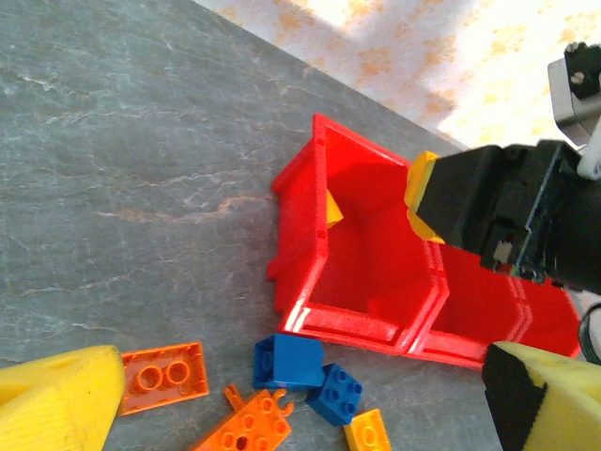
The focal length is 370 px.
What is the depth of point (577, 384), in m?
0.067
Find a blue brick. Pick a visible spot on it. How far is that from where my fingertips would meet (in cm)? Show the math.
Where the fingertips would meet: pixel (300, 363), depth: about 9.4 cm
Blue brick: pixel (334, 401), depth: about 26.3 cm
Ahead = object depth - fingertip depth = 26.3 - 9.4 = 16.9 cm
Right of the fingertips: about 2.7 cm
Down from the fingertips: about 9.1 cm
Straight-line distance = sqrt(ahead^2 + right^2 + down^2) = sqrt(16.9^2 + 2.7^2 + 9.1^2) = 19.4 cm
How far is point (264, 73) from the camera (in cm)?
44.6
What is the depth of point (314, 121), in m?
0.315
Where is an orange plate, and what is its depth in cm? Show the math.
Position in the image: (167, 375)
Edges: (154, 348), (164, 404)
Size in the image = sqrt((164 - 154)^2 + (404 - 348)^2) = 57 px
Physical size: about 3.2 cm
Depth = focal length * physical size / size in the image = 370 * 3.2 / 57 = 20.8 cm
